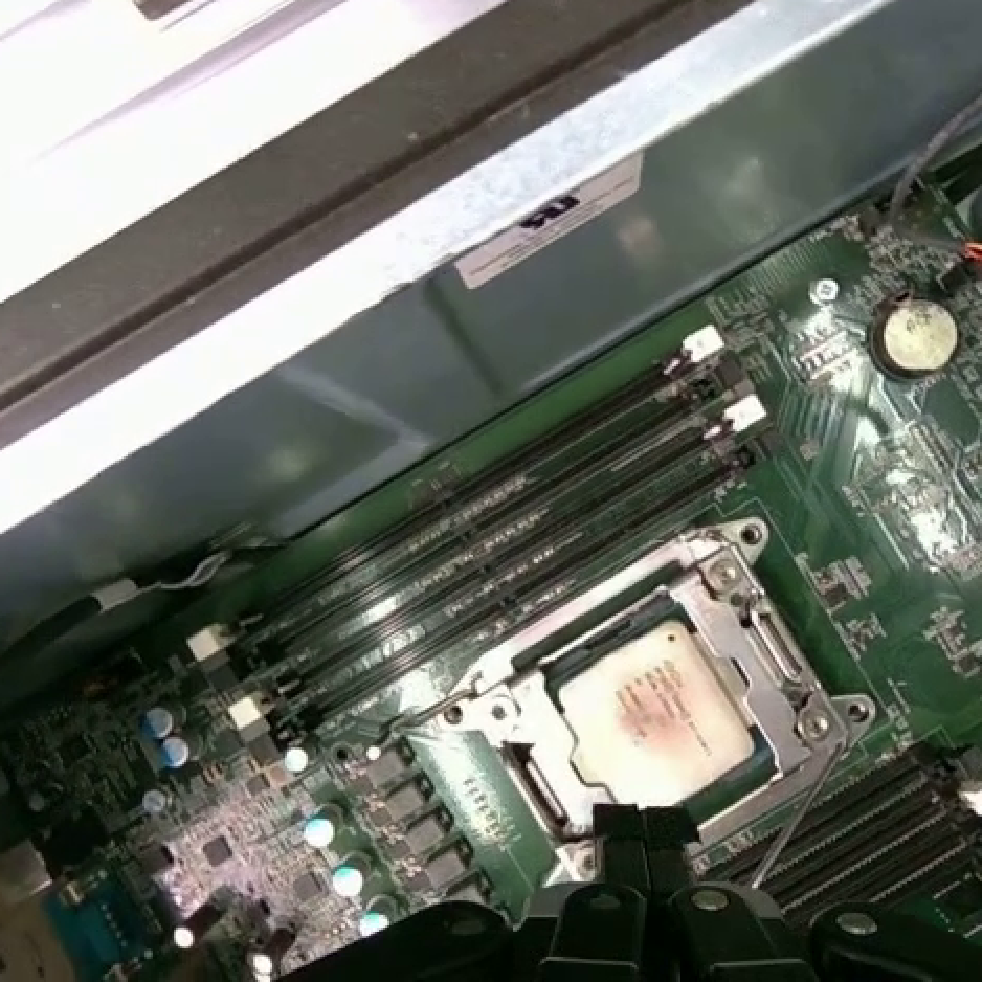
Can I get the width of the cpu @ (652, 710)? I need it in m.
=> About 0.043 m.
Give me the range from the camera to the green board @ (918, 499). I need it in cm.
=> About 22.6 cm.
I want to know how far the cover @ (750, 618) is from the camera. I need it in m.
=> About 0.218 m.
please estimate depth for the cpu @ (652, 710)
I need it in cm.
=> About 21.6 cm.
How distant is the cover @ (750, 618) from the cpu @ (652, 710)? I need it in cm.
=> About 3.5 cm.
